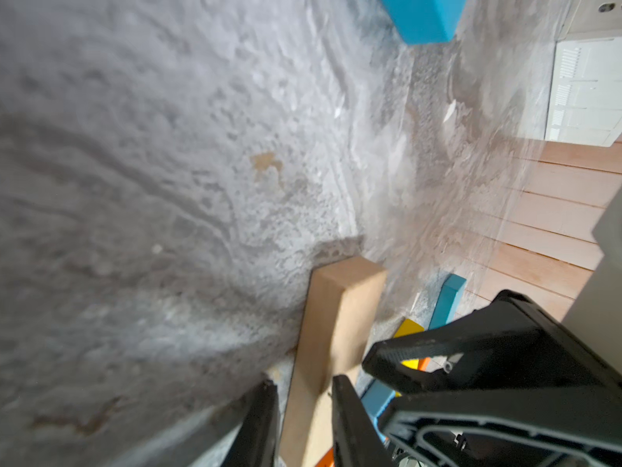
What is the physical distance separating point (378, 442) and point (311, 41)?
8.9 cm

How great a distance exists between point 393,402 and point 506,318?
0.08m

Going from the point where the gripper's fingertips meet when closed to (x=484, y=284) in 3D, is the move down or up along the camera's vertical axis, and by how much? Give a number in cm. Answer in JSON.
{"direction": "down", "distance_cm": 6.7}

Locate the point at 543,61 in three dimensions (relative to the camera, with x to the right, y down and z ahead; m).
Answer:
(0.218, -0.151, 0.254)

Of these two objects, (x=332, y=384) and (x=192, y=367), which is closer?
(x=192, y=367)

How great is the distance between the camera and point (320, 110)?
69 millimetres

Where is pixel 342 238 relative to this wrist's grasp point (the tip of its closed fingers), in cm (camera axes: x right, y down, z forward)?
(1.4, -5.1, 0.3)

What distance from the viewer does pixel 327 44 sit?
6.4 cm

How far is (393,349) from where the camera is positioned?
0.11 m

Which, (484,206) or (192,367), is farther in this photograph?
(484,206)

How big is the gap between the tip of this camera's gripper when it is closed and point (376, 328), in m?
0.08

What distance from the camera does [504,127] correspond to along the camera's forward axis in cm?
23.1

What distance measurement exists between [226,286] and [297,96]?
4.6 cm

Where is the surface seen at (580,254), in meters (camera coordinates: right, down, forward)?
(0.565, 0.041, 0.560)

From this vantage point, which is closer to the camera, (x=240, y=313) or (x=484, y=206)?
(x=240, y=313)

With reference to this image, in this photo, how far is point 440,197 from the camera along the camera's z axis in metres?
0.17

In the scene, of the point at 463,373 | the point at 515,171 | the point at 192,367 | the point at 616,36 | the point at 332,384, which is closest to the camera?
the point at 192,367

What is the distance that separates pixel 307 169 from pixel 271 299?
3.8cm

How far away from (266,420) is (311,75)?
0.277 ft

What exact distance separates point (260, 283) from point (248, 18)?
0.06 metres

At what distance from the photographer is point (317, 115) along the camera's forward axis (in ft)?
0.22

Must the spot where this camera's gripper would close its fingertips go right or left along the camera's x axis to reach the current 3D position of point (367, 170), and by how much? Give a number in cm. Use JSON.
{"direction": "right", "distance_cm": 2.2}

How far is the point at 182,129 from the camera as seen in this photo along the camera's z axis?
0.05 m

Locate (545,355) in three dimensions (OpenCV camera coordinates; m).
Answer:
(0.105, 0.051, 0.118)

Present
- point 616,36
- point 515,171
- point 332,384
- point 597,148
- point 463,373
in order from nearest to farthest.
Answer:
point 332,384
point 463,373
point 616,36
point 515,171
point 597,148

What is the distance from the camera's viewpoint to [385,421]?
9.4 centimetres

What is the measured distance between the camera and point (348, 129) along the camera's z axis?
79 mm
